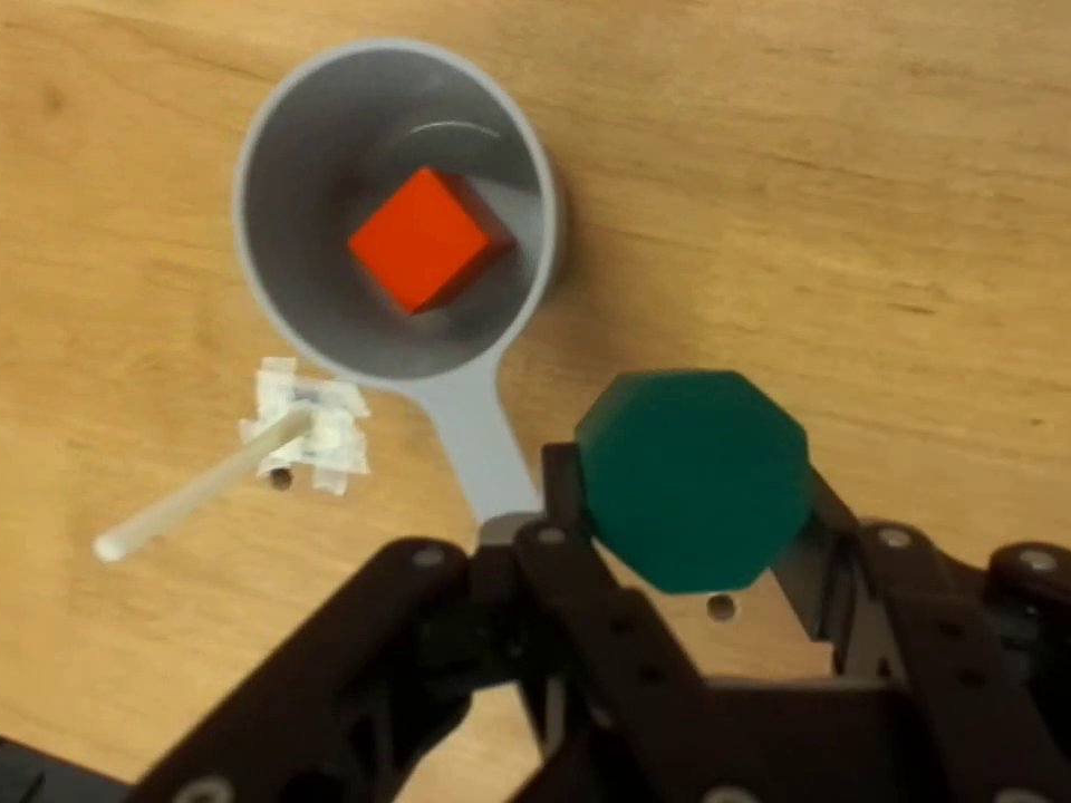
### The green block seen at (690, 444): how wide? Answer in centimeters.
Around 4.0 cm.

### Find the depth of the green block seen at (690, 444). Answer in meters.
Around 0.147 m.

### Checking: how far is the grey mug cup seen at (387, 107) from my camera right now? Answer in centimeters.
Around 23.9 cm.

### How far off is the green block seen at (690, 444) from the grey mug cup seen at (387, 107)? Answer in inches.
Around 5.9 in.

